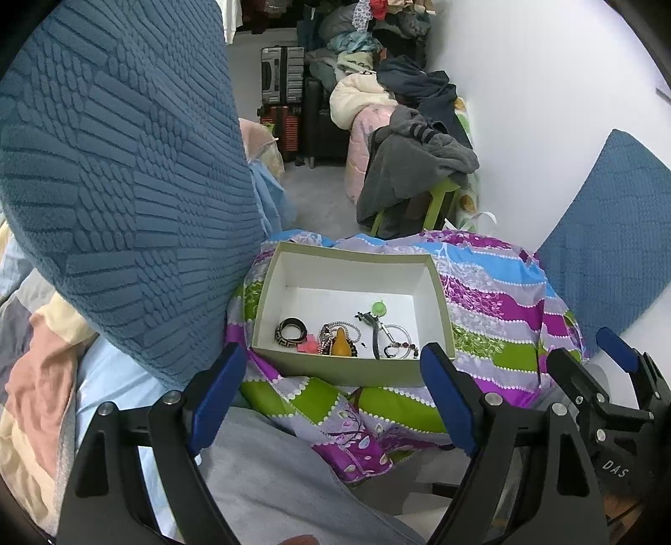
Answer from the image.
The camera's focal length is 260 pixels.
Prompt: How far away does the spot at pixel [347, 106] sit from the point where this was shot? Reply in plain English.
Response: Close to 108.6 cm.

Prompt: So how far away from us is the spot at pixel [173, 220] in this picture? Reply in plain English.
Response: Approximately 19.2 cm.

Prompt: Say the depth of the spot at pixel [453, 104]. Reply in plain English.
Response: 89.2 cm.

